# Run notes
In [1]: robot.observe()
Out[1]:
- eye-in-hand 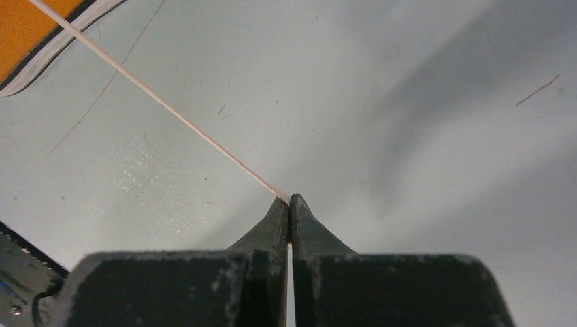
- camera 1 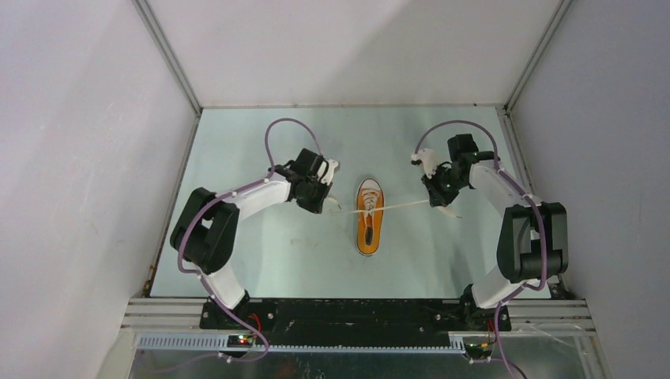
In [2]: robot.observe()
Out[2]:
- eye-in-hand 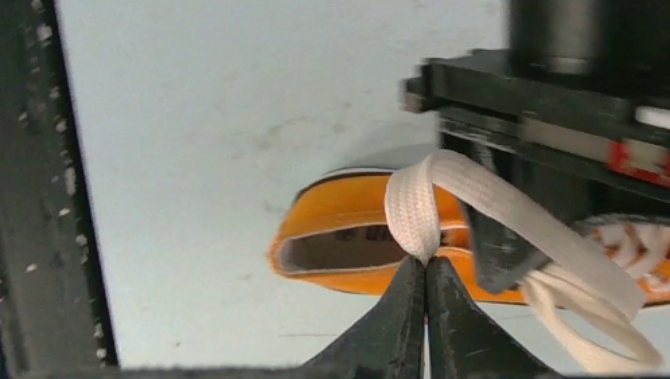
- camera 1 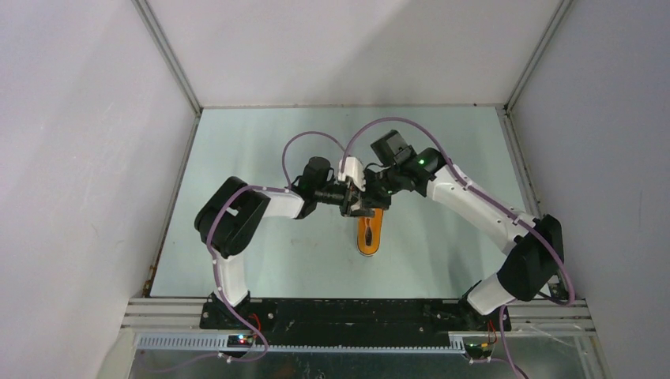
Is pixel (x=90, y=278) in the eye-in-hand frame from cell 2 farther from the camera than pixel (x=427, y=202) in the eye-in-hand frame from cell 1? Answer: Yes.
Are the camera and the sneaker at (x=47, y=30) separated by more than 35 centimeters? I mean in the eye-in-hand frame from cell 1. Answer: No.
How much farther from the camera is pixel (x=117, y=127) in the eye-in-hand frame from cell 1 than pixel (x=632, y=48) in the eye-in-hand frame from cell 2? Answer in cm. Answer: 7.2 centimeters.
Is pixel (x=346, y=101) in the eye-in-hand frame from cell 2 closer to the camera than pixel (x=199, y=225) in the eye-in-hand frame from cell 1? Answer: No.
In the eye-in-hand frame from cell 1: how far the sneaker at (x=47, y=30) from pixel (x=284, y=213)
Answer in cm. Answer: About 16.7 centimeters.
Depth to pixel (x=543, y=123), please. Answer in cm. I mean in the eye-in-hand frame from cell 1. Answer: About 18.0 centimeters.
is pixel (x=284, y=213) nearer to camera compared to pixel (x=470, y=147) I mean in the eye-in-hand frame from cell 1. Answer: Yes.
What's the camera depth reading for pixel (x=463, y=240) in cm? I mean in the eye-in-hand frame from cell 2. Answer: About 25.1 centimeters.
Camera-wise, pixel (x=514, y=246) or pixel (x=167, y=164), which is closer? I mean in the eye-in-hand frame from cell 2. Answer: Pixel (x=514, y=246).
